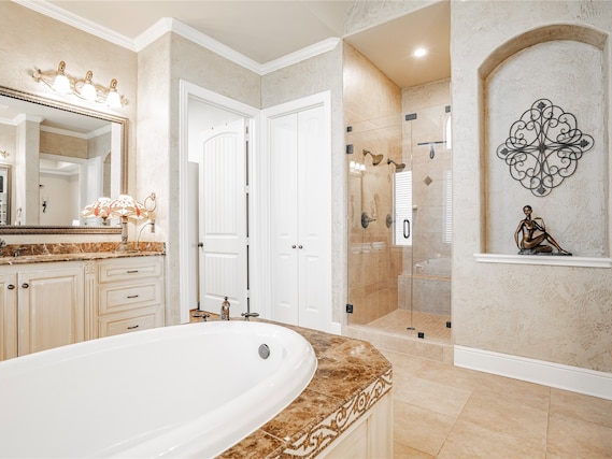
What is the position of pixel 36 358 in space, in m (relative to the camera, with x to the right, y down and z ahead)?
(-1.00, 0.48, 1.28)

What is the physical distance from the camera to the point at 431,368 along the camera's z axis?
8.60ft

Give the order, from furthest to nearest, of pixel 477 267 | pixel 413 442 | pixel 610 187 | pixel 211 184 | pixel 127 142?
1. pixel 211 184
2. pixel 127 142
3. pixel 477 267
4. pixel 610 187
5. pixel 413 442

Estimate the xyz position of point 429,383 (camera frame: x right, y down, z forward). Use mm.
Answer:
(833, 1038, 2374)

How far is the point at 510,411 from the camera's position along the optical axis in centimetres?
201

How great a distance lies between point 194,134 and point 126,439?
4074mm

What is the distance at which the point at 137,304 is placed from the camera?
110 inches

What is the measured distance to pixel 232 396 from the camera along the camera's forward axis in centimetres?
158

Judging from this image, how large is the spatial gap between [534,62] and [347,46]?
5.23 feet

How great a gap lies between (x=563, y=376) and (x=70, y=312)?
334cm

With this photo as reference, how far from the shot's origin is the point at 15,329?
2.16 m

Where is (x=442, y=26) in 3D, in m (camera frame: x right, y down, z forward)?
(1.21, -1.81, 3.12)

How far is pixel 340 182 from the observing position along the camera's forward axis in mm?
3294

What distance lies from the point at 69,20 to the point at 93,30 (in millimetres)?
178

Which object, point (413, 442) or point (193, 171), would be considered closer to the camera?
point (413, 442)

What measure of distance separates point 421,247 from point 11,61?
11.6ft

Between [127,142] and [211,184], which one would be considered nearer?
[127,142]

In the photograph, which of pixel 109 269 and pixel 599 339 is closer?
pixel 599 339

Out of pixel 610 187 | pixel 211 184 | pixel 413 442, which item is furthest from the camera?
pixel 211 184

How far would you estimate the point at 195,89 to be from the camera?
10.3ft

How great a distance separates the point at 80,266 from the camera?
2.46 metres

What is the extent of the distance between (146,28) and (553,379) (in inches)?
164

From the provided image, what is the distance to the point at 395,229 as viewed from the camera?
131 inches
